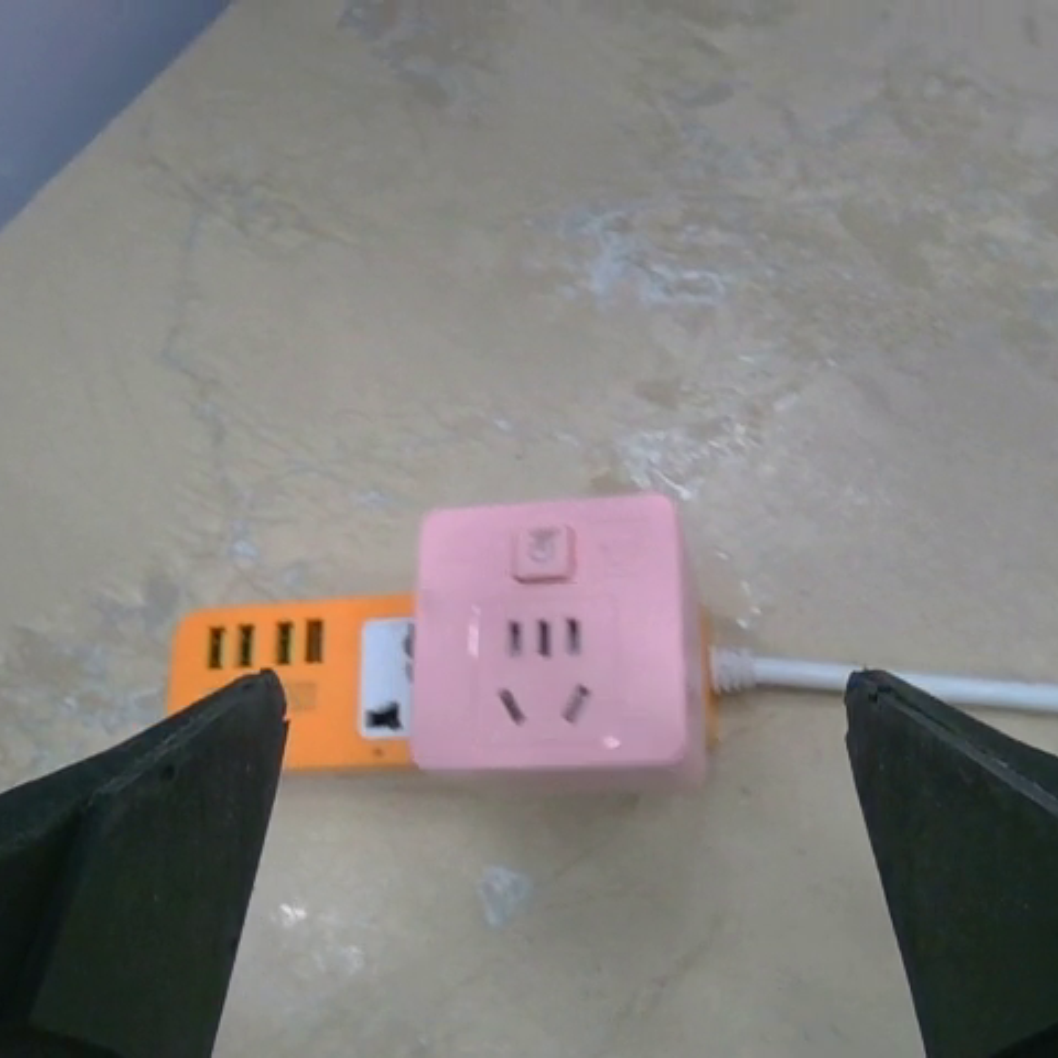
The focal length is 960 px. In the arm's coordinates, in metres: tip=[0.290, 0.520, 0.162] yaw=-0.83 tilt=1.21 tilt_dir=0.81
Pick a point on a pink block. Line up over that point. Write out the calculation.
Pink block: at (556, 684)
Going straight down, the gripper lands at: (613, 763)
Gap right in the image ≈ -0.012 m
Gap up in the image ≈ 0.016 m
Image right, in the arm's axes = (cos(yaw), sin(yaw)) = (cos(-0.83), sin(-0.83)) = (0.675, -0.738)
Image up, in the arm's axes = (-sin(yaw), cos(yaw)) = (0.738, 0.675)
Move = gap right * image right + gap up * image up = -0.012 * (0.675, -0.738) + 0.016 * (0.738, 0.675) = (0.004, 0.020) m
Goal = tip + move = (0.290, 0.520) + (0.004, 0.020) = (0.294, 0.540) m
Distance to move = sqrt(0.004^2 + 0.020^2) = 0.02040 m
Lined up already (within 0.02 m)? 0.02040 >= 0.02, so no
